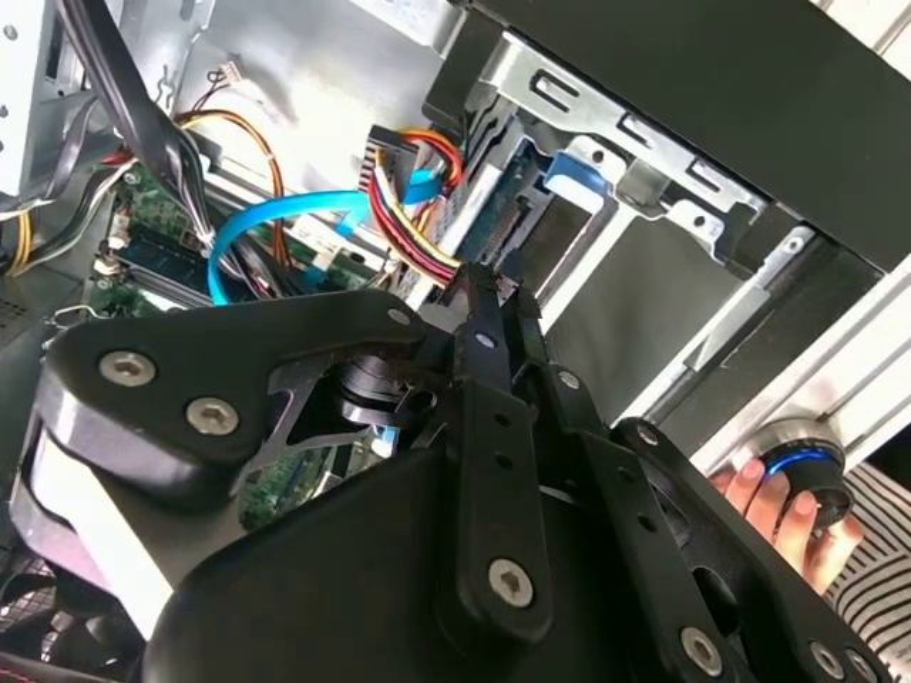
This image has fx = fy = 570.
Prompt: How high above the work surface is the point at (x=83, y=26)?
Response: 12.8 cm.

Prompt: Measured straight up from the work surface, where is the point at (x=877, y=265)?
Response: 17.9 cm.

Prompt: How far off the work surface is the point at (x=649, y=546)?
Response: 26.4 cm.

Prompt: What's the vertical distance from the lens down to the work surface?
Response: 31.7 cm.

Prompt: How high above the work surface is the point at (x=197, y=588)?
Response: 28.2 cm.

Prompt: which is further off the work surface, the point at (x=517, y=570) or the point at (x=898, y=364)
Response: The point at (x=517, y=570).

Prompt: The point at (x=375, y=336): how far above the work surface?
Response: 22.7 cm.

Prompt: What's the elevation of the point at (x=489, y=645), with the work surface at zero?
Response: 28.3 cm.

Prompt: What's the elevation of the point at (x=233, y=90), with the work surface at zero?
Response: 0.0 cm.

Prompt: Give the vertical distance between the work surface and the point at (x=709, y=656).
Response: 28.0 cm.

